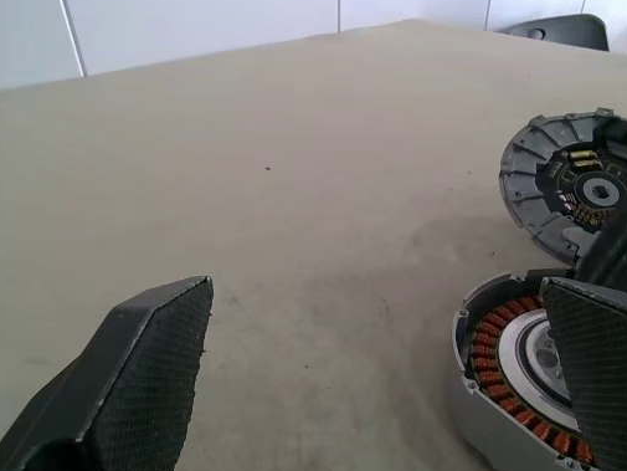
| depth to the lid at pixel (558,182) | 19 cm |
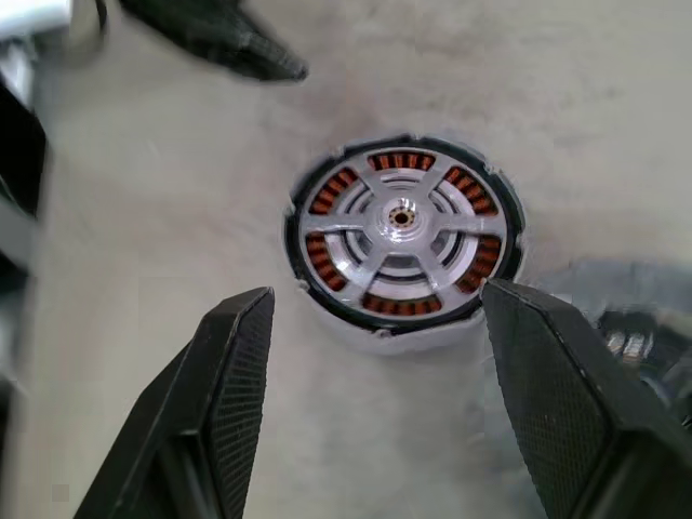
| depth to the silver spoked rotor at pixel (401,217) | 18 cm |
